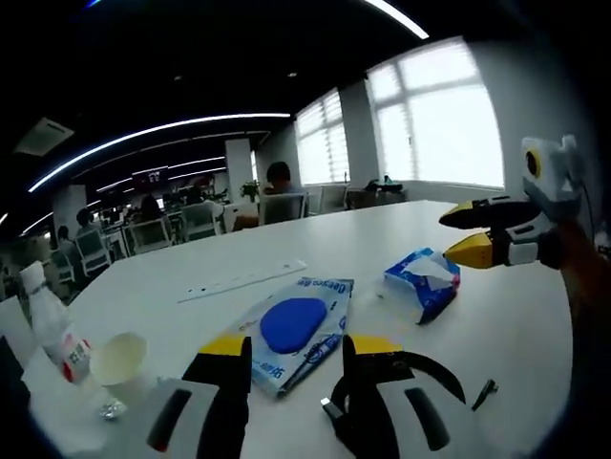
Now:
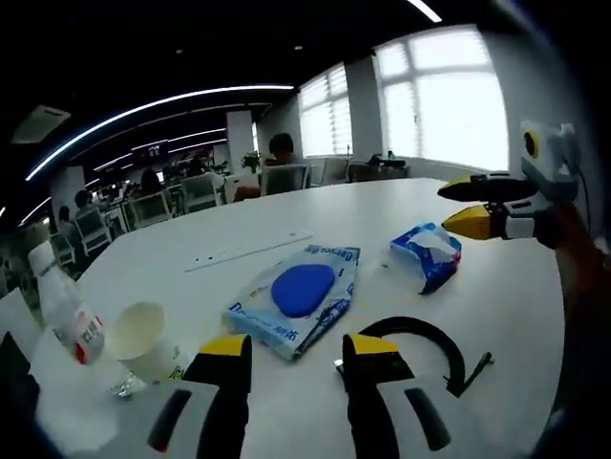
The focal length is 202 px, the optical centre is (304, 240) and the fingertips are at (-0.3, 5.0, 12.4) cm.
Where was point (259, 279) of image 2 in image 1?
[250, 313]
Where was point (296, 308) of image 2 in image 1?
[285, 344]
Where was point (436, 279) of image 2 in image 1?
[434, 307]
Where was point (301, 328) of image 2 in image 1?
[288, 365]
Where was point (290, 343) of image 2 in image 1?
[275, 381]
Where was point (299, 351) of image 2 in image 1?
[284, 389]
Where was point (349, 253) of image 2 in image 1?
[342, 286]
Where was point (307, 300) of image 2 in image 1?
[297, 336]
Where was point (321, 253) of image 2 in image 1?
[313, 286]
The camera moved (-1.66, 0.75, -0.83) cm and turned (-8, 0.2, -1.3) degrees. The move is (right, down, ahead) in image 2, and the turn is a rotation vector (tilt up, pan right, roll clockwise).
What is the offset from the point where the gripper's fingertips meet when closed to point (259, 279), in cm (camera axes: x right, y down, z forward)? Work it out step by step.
Match in image 1: (250, 313)
Lens distortion: too large to triangulate
Depth ≈ 28.8 cm
Right of the camera ≈ -6.7 cm
Down from the camera ≈ 5.8 cm
Offset = (right, down, depth) − fingertips = (-6.7, 5.8, 28.8) − (-0.3, 5.0, 12.4) = (-6.4, 0.8, 16.4) cm
Would closing now pinch that exact spot? no
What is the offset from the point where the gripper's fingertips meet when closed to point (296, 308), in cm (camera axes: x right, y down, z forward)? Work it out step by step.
Match in image 1: (285, 344)
Lens distortion: too large to triangulate
Depth ≈ 24.0 cm
Right of the camera ≈ -1.0 cm
Down from the camera ≈ 8.4 cm
Offset = (right, down, depth) − fingertips = (-1.0, 8.4, 24.0) − (-0.3, 5.0, 12.4) = (-0.7, 3.4, 11.6) cm
Would closing now pinch that exact spot? no
